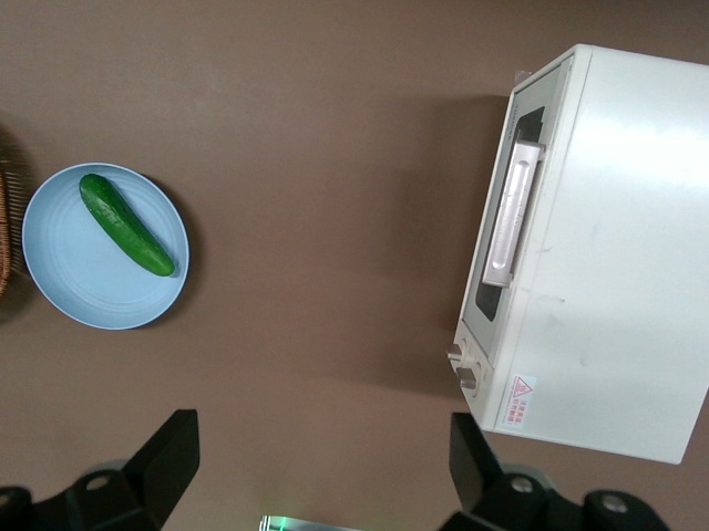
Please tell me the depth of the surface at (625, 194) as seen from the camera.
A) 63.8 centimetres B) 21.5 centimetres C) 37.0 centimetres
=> C) 37.0 centimetres
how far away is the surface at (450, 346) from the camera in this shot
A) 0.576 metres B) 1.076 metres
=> A) 0.576 metres
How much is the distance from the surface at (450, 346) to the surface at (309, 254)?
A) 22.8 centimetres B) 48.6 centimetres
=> A) 22.8 centimetres
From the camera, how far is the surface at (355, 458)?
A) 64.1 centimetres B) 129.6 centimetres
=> A) 64.1 centimetres
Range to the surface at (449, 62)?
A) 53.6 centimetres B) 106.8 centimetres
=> A) 53.6 centimetres
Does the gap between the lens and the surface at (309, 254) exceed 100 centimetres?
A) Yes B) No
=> B) No
